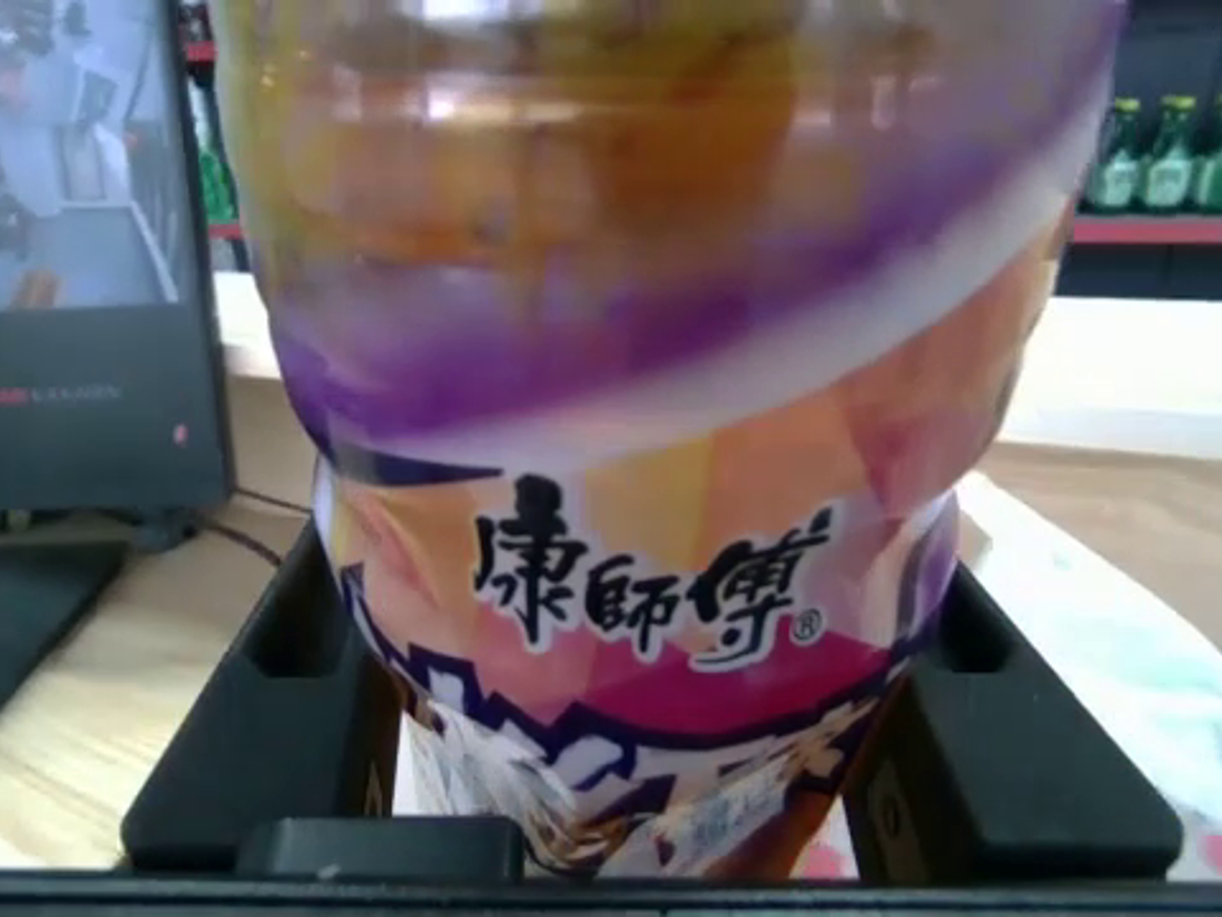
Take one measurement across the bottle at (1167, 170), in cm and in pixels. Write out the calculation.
Physical span ≈ 21.3 cm
Edges: (1160, 212), (1181, 96)
Span in pixels = √((1181 - 1160)² + (212 - 96)²) = 118 px
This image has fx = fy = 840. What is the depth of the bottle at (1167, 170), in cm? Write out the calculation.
Depth = focal length · physical span / span in pixels = 840 · 21.3 / 118 = 151.6 cm
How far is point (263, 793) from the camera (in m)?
0.069
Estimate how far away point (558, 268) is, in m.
0.050
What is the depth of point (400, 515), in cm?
6.4
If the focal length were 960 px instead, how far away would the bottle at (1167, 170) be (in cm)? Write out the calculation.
Depth = focal length · physical span / span in pixels = 960 · 21.3 / 118 = 173.3 cm
